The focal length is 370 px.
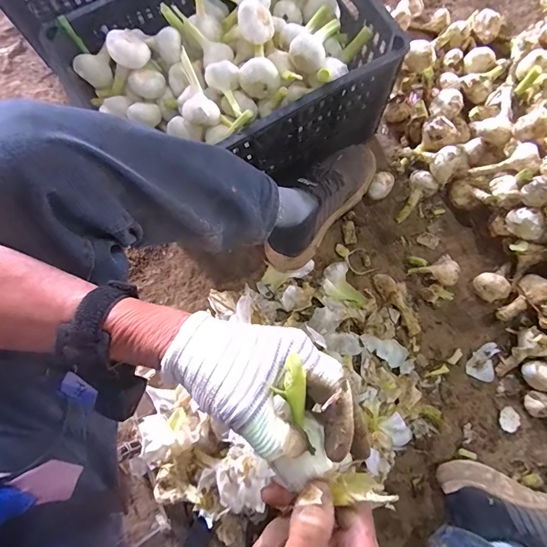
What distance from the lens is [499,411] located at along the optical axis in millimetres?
631

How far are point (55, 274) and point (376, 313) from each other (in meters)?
0.497

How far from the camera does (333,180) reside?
0.610 m

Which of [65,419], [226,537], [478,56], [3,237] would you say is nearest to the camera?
[3,237]

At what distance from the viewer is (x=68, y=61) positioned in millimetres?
535

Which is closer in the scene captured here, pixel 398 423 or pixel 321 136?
pixel 398 423

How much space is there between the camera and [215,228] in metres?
0.461

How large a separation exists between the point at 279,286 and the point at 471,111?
0.485m

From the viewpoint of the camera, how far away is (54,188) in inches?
11.29

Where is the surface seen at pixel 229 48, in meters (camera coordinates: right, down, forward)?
(-0.064, -0.329, 0.533)

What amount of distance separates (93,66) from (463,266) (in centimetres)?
67.7

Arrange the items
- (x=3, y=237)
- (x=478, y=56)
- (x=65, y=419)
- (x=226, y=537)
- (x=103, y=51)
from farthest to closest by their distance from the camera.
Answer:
(x=478, y=56) > (x=226, y=537) > (x=103, y=51) > (x=65, y=419) > (x=3, y=237)

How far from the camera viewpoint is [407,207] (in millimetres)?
666

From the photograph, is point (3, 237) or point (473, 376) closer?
point (3, 237)

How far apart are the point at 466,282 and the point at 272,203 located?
0.387 meters

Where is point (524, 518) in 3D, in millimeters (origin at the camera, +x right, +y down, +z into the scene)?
(354, 343, 526)

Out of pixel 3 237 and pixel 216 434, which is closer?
pixel 3 237

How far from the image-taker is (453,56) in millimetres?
682

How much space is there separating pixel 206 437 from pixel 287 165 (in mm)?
456

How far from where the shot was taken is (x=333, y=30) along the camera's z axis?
51.3 centimetres

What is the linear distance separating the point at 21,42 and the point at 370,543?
98.8 centimetres

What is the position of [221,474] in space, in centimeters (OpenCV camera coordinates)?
(-7.1, 28.1, 53.9)

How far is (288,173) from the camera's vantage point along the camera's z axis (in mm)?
665
